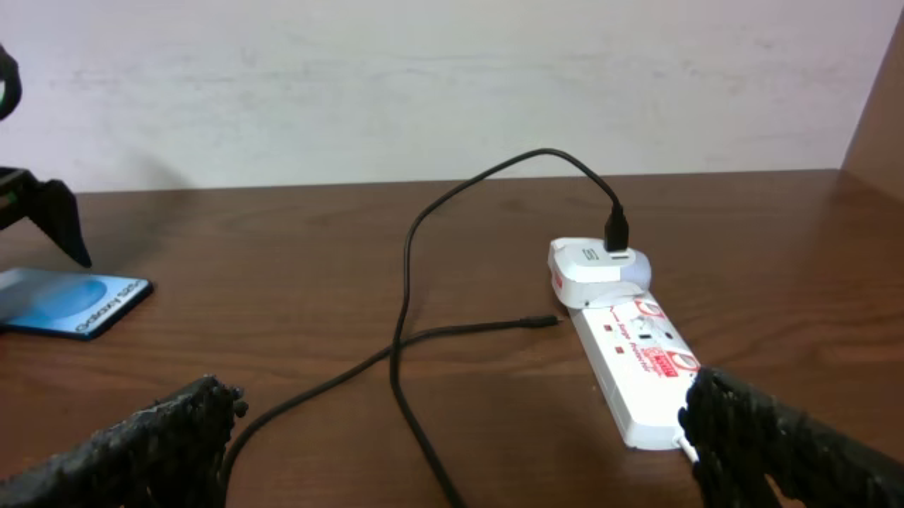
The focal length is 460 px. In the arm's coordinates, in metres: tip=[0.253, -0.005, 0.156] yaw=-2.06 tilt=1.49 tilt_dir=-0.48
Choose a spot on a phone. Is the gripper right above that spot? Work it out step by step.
Phone: pixel (61, 304)
Where the gripper would land: below the image
Gap right in the image ≈ -0.338 m
Gap up in the image ≈ 0.247 m
Image right, in the arm's axes = (cos(yaw), sin(yaw)) = (cos(-2.06), sin(-2.06)) = (-0.470, -0.883)
Image up, in the arm's axes = (-sin(yaw), cos(yaw)) = (0.883, -0.470)
Move = gap right × image right + gap up × image up = -0.338 × (-0.470, -0.883) + 0.247 × (0.883, -0.470) = (0.377, 0.182) m
New position = tip + move = (0.253, -0.005) + (0.377, 0.182) = (0.630, 0.177) m
Distance to move = √(0.377² + 0.182²) = 0.419 m
Lined up (within 0.02 m)? 0.419 ≥ 0.02, so no
